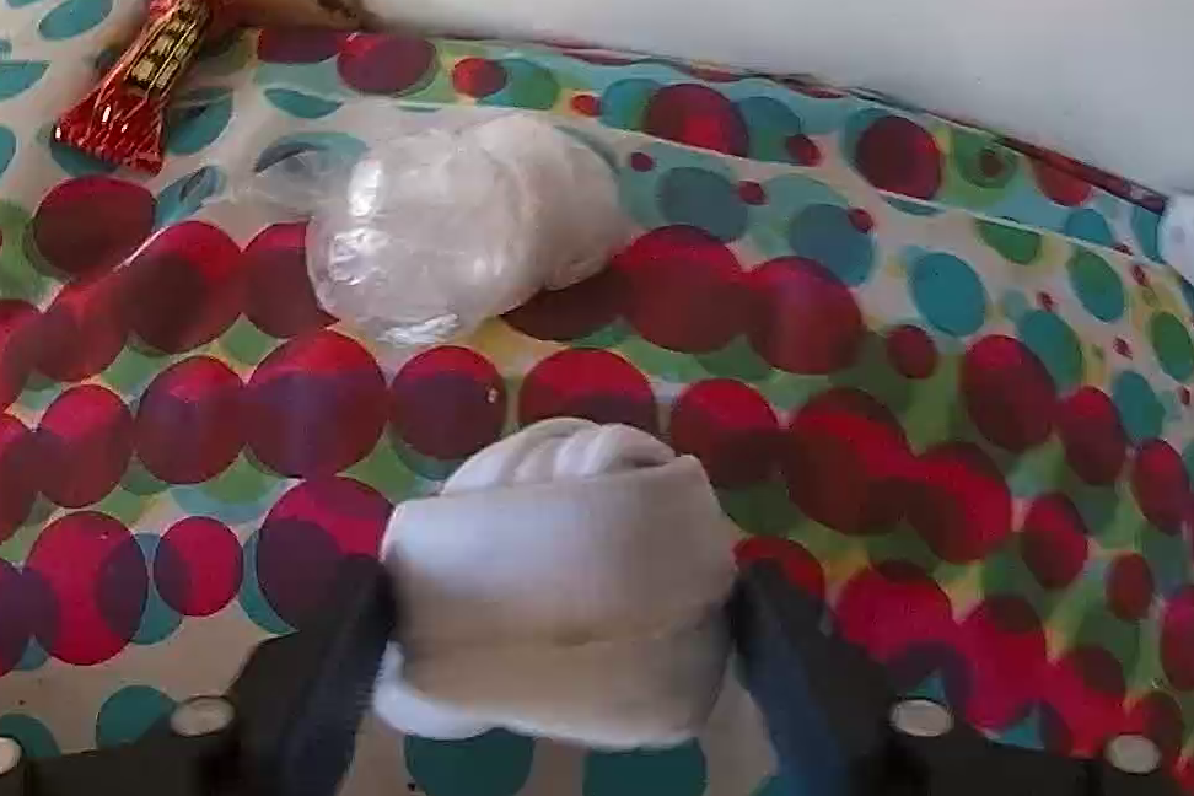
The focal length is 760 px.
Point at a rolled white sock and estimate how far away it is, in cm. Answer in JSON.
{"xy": [561, 589], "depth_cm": 11.0}
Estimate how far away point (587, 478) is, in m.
0.116
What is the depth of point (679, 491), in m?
0.115
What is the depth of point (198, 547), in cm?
14.4
